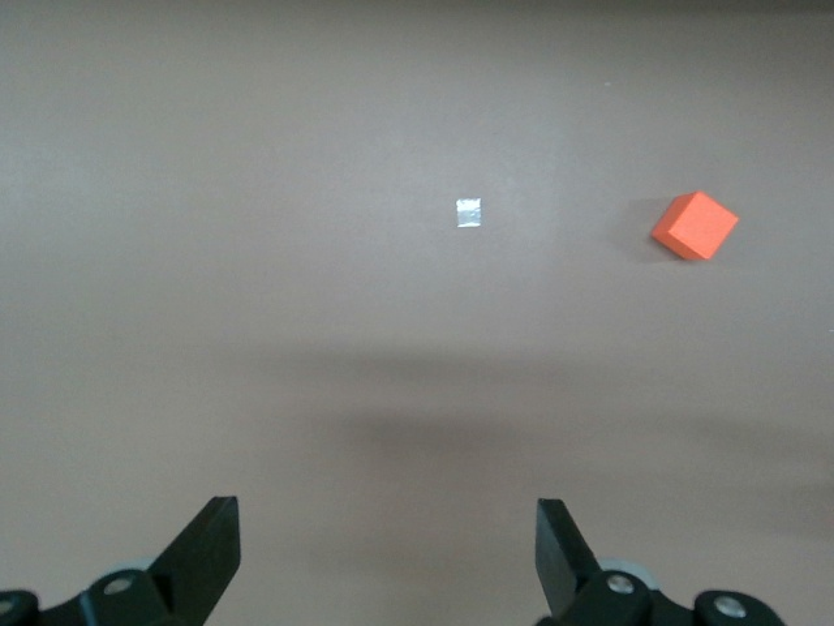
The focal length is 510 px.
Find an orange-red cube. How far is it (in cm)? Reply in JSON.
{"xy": [696, 224], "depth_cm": 49.1}
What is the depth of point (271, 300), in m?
0.57
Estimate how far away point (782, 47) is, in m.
0.51
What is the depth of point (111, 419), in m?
0.60
